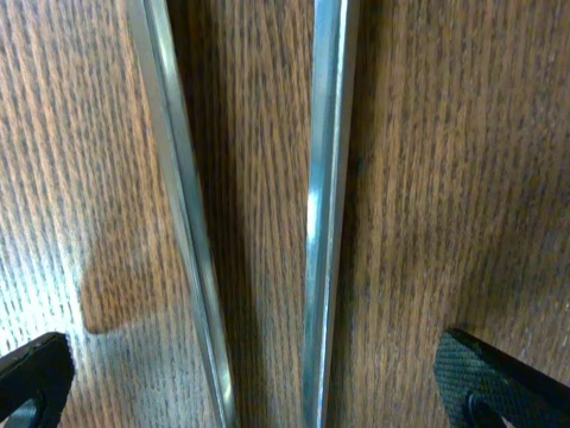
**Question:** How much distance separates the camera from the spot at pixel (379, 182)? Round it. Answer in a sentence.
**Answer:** The camera sees the spot at pixel (379, 182) at a depth of 9 cm.

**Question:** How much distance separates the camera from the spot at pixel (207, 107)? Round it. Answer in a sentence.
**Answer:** The camera sees the spot at pixel (207, 107) at a depth of 8 cm.

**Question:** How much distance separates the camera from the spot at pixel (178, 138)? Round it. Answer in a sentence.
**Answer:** The camera sees the spot at pixel (178, 138) at a depth of 8 cm.

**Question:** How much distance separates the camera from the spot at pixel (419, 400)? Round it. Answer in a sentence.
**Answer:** The camera sees the spot at pixel (419, 400) at a depth of 11 cm.

